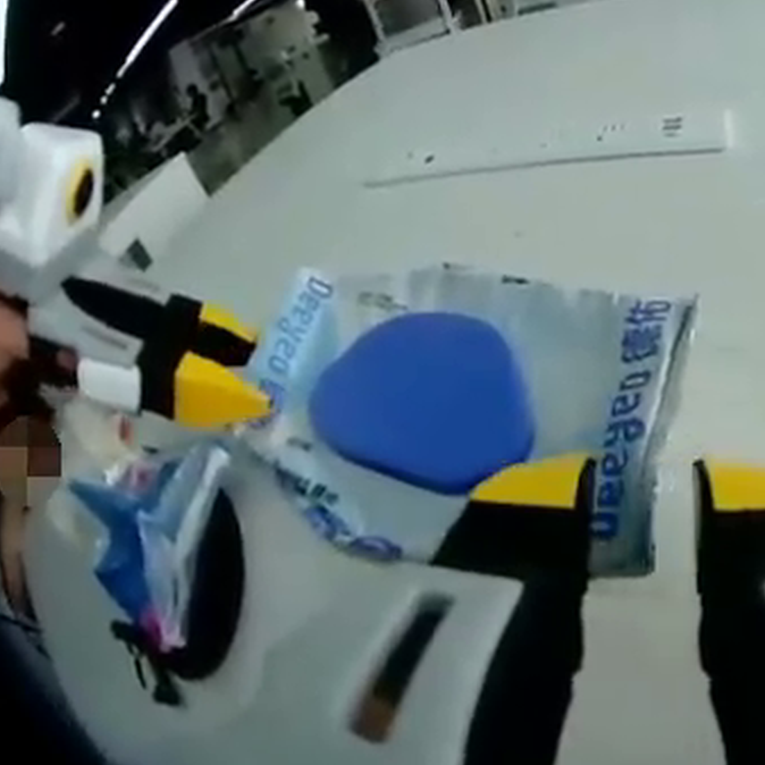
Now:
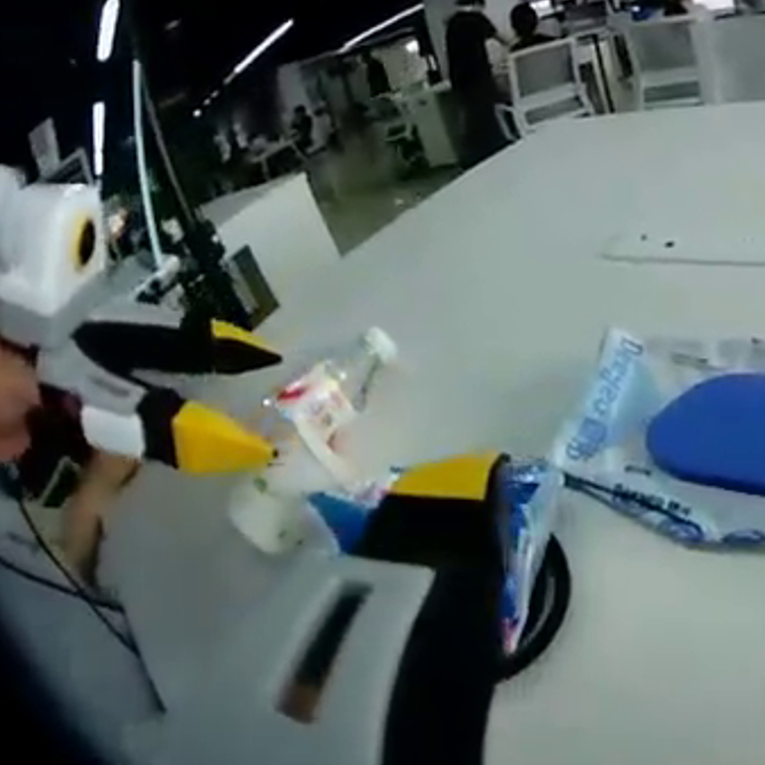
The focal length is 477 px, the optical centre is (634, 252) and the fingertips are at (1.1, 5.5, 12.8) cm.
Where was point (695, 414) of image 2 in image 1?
[362, 370]
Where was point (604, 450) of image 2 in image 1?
[277, 417]
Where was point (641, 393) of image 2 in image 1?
[322, 346]
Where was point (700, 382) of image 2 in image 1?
[374, 327]
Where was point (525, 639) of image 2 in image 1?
[184, 653]
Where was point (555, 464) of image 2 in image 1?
[234, 435]
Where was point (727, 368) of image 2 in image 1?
[411, 306]
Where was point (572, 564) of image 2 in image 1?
[247, 556]
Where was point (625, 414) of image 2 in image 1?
[304, 372]
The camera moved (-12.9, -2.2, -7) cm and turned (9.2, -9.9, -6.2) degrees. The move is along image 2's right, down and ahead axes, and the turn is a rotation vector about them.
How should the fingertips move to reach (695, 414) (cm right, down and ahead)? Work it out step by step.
Same point in image 1: (362, 370)
Lens distortion: too large to triangulate
Depth by eye: about 25.7 cm
Right of the camera: about 3.4 cm
Down from the camera: about 9.2 cm
Offset = (right, down, depth) - fingertips = (3.4, 9.2, 25.7) - (1.1, 5.5, 12.8) = (2.3, 3.7, 12.9) cm
Between the fingers? no
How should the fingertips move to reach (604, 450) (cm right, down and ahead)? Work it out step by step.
Same point in image 1: (277, 417)
Lens distortion: too large to triangulate
Depth by eye: about 25.1 cm
Right of the camera: about -1.7 cm
Down from the camera: about 11.1 cm
Offset = (right, down, depth) - fingertips = (-1.7, 11.1, 25.1) - (1.1, 5.5, 12.8) = (-2.8, 5.6, 12.3) cm
Between the fingers? no
